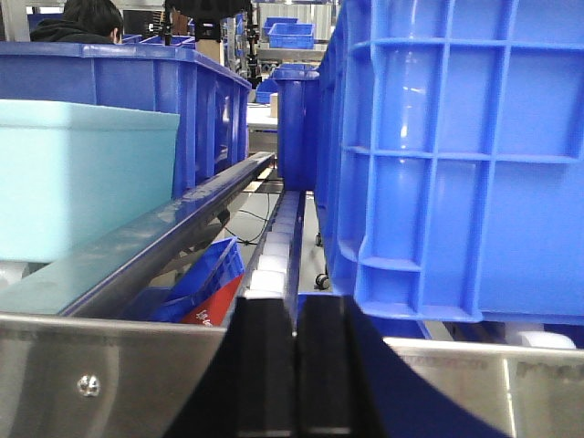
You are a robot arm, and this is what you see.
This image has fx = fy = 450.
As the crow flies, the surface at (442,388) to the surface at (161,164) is 34.5cm.
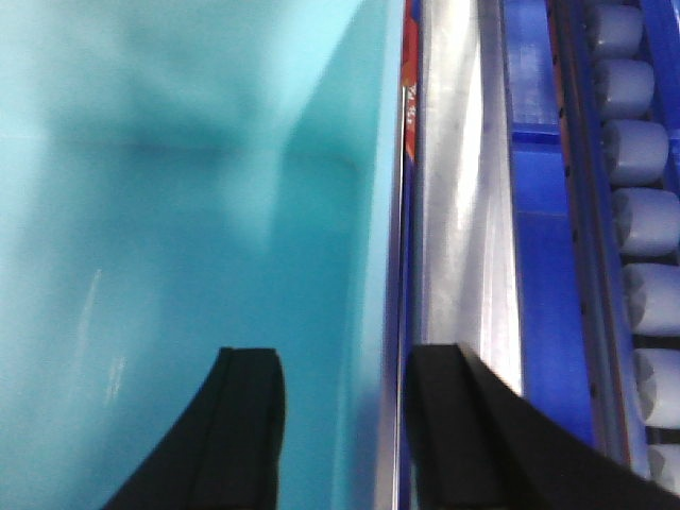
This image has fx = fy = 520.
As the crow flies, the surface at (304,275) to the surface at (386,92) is 8.5cm.
